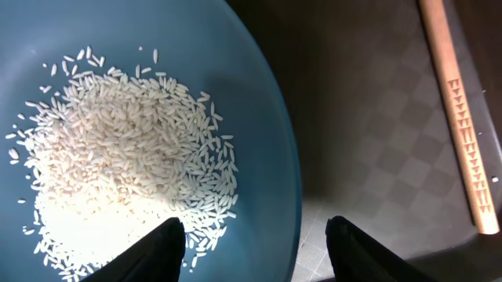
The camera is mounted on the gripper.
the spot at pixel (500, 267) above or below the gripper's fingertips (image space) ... Below
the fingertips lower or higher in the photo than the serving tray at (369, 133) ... Lower
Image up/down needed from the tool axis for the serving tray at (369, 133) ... Up
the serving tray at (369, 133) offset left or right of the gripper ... 2.3 inches to the right
